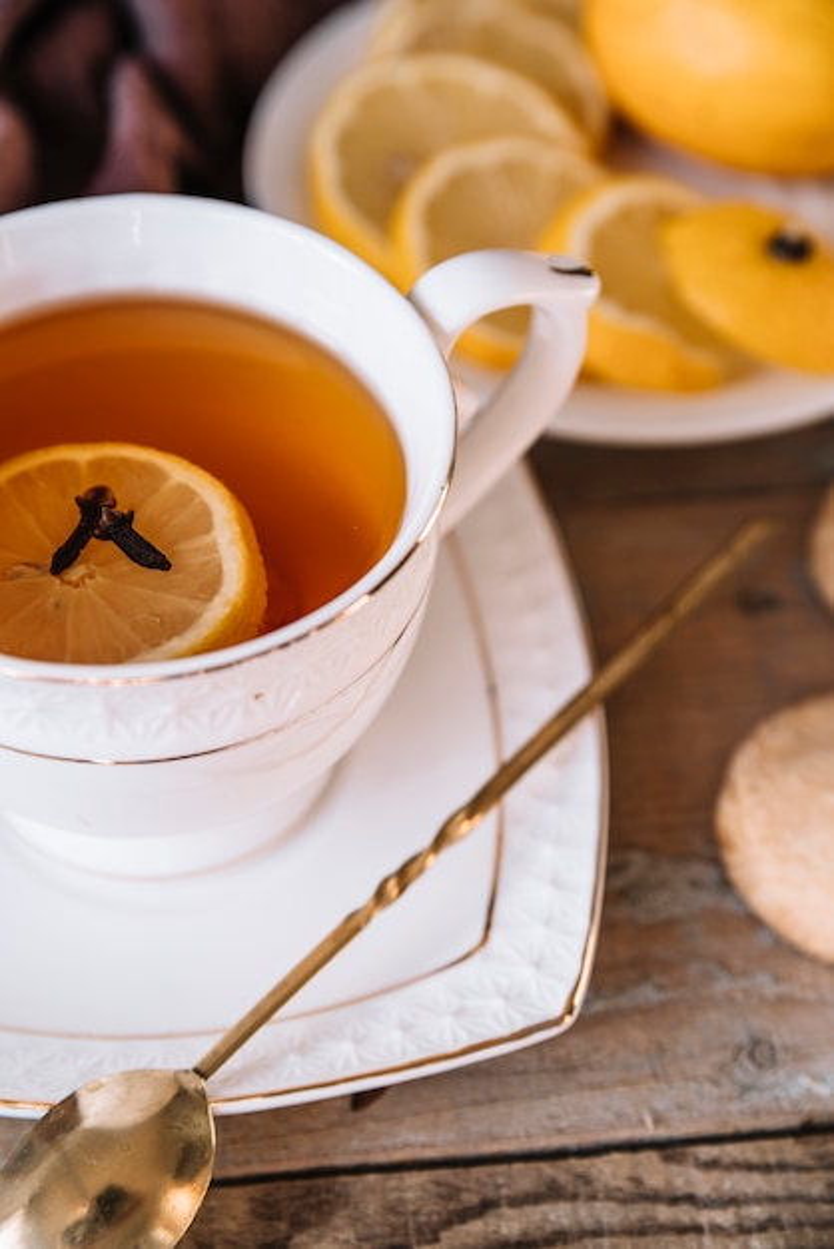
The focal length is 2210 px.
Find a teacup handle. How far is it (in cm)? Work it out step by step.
Position in the image: (531, 370)
Endpoints: (451, 527), (523, 252)
Size in pixels = √((523 - 451)² + (527 - 252)²) = 284 px
Physical size ≈ 4.6 cm
Distance = focal length × physical size / size in pixels = 2210 × 4.6 / 284 = 35.8 cm
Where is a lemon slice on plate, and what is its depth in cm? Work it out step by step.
Position in the image: (412, 134)
Endpoints: (310, 190), (525, 78)
Size in pixels = √((525 - 310)² + (190 - 78)²) = 242 px
Physical size ≈ 5.3 cm
Distance = focal length × physical size / size in pixels = 2210 × 5.3 / 242 = 48.4 cm
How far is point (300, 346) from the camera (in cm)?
38.1
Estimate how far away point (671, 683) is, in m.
0.43
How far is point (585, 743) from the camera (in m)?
0.39
